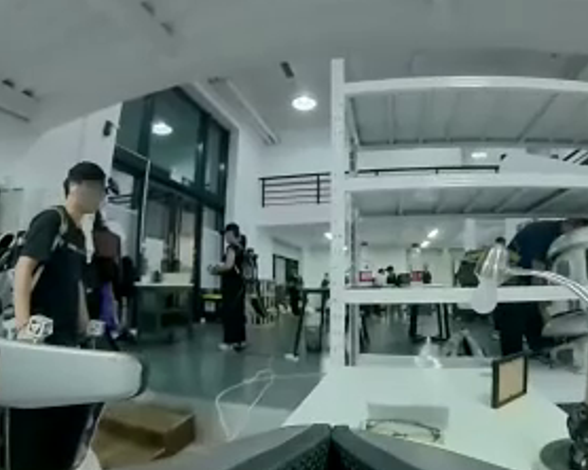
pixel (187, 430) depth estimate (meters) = 1.76
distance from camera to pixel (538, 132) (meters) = 1.37
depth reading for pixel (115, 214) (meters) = 4.37
